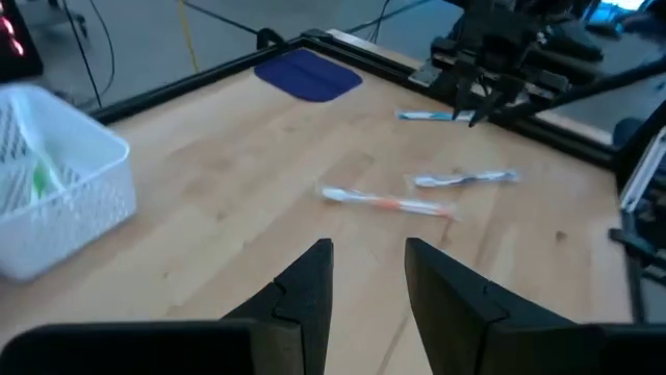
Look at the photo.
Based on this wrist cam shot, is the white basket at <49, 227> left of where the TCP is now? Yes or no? yes
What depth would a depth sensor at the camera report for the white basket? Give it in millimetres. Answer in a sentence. I'd say 300 mm.
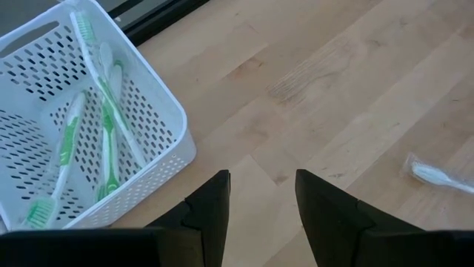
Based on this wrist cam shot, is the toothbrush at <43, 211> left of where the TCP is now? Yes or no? yes
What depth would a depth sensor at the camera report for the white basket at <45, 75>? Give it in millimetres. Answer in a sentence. I'd say 263 mm.
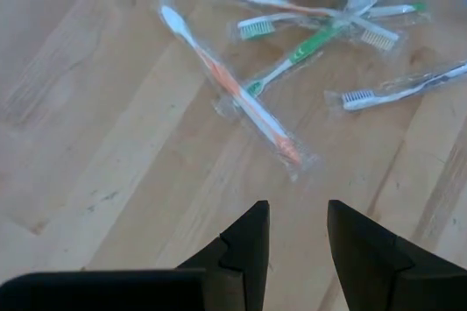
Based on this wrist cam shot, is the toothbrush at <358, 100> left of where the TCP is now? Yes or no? no
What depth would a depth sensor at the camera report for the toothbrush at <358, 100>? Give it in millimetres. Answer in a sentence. I'd say 261 mm.
